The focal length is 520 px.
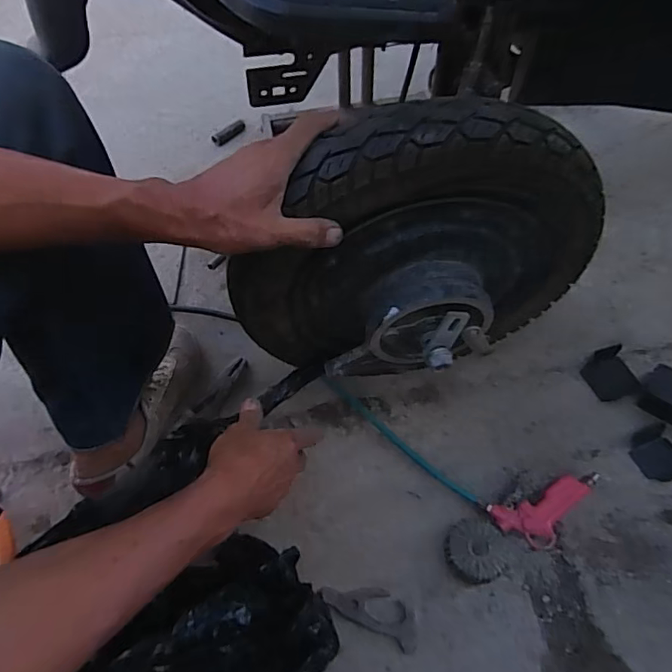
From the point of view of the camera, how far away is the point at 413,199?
1.417 ft

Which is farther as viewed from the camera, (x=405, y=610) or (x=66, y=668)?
(x=405, y=610)

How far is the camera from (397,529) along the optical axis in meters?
0.68

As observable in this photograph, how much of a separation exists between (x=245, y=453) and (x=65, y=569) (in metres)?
0.16

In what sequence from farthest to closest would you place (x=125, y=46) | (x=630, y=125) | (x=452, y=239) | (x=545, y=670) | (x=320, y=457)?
(x=125, y=46)
(x=630, y=125)
(x=320, y=457)
(x=545, y=670)
(x=452, y=239)

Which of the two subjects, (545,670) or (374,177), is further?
(545,670)

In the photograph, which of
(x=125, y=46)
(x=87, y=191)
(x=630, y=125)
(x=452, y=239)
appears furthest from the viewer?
(x=125, y=46)

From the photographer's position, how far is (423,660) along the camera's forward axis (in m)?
0.59

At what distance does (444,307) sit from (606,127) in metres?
0.88

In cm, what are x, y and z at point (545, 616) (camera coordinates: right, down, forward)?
(24.8, 33.1, 61.7)

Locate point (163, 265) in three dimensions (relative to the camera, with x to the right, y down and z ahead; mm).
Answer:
(-310, -126, 938)

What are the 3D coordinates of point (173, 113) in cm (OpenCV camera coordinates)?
(-37.3, -51.1, 120.1)

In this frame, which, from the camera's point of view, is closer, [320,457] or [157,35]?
[320,457]

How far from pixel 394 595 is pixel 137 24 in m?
1.50

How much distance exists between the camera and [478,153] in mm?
400

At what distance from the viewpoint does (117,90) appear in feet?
4.19

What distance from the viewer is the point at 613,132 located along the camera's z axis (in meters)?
1.11

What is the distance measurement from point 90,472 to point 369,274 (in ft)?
1.44

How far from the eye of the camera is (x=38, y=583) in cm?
32.7

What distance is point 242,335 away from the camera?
0.84 meters

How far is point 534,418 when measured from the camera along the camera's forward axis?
2.480 feet

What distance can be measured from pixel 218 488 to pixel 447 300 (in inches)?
10.09

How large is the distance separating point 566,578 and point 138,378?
56.1 centimetres
